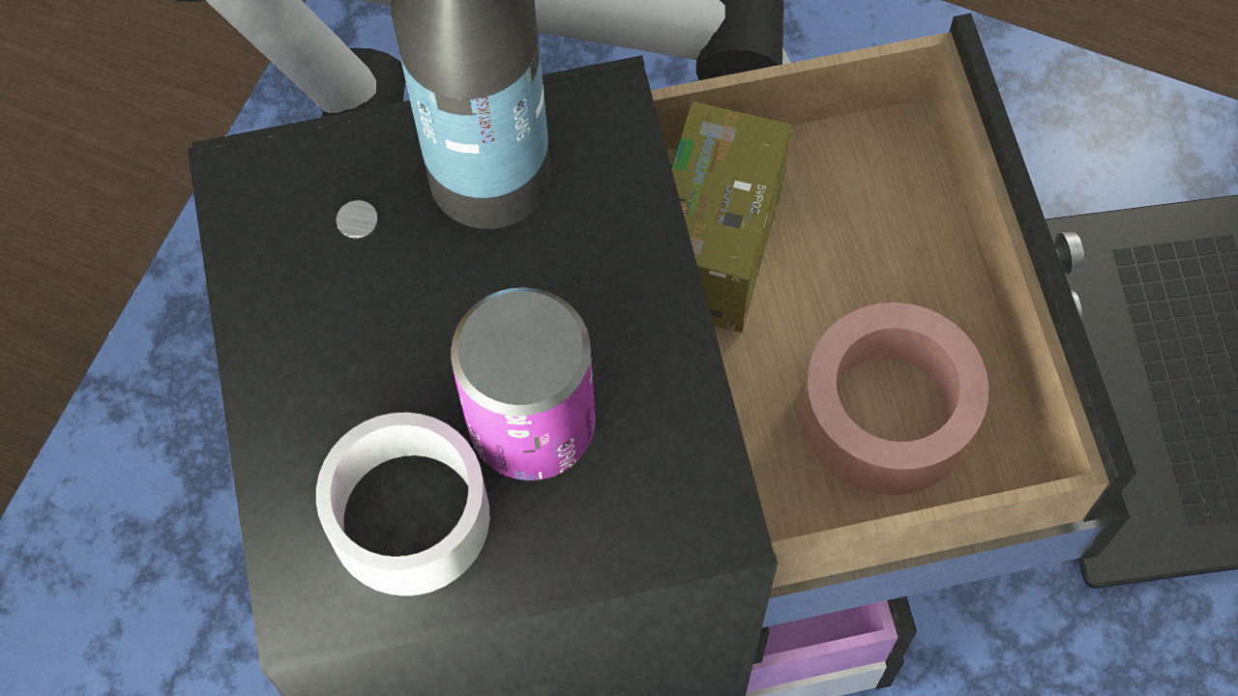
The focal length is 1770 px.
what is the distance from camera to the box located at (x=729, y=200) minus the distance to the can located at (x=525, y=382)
roughly 18 centimetres
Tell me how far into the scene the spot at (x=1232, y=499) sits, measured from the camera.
roughly 151 centimetres
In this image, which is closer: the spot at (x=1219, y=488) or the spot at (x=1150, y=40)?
the spot at (x=1219, y=488)
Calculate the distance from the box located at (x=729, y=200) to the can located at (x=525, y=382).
roughly 24 centimetres
